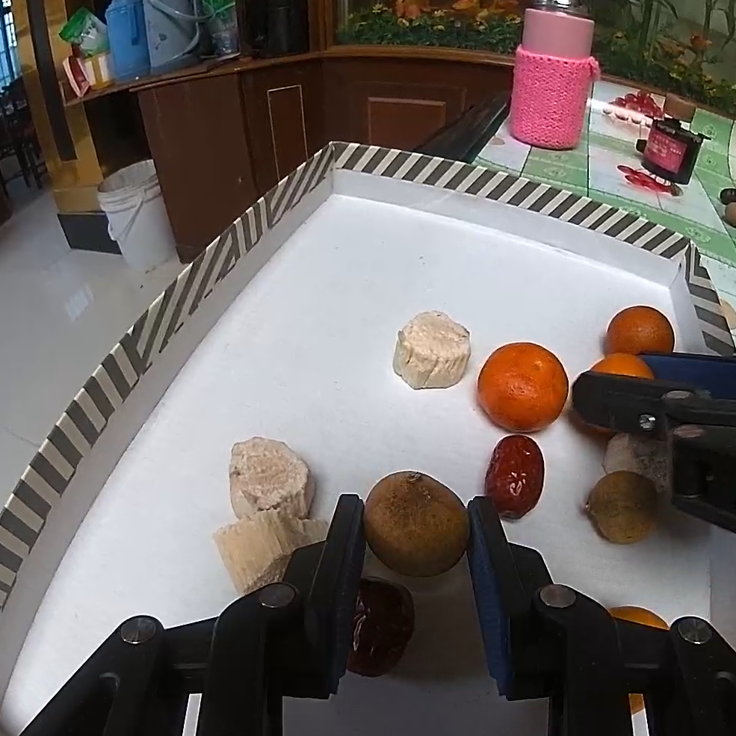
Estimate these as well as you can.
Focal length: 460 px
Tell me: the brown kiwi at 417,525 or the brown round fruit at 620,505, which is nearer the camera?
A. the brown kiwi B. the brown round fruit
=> A
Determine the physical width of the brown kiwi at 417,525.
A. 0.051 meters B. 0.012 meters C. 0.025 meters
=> C
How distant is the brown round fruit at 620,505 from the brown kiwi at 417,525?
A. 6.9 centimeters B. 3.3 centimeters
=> A
